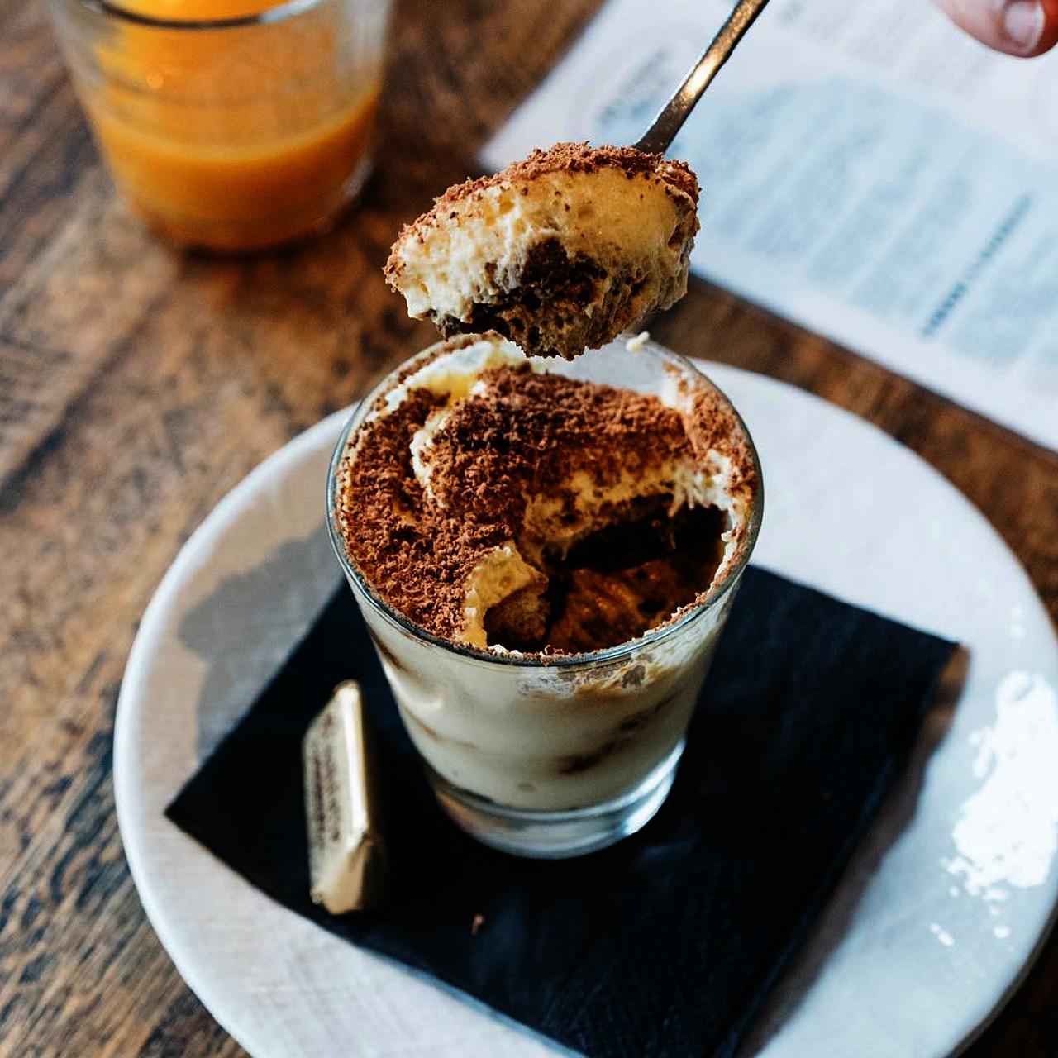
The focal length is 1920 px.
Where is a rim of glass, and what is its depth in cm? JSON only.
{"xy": [536, 660], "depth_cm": 32.6}
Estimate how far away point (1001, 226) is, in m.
0.512
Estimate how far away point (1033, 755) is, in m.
0.385
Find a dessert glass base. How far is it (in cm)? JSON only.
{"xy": [559, 822], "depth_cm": 38.7}
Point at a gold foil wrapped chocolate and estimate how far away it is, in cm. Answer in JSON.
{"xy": [343, 807], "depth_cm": 37.7}
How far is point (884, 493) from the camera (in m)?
0.426
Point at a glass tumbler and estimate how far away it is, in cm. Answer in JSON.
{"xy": [551, 707], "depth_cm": 34.3}
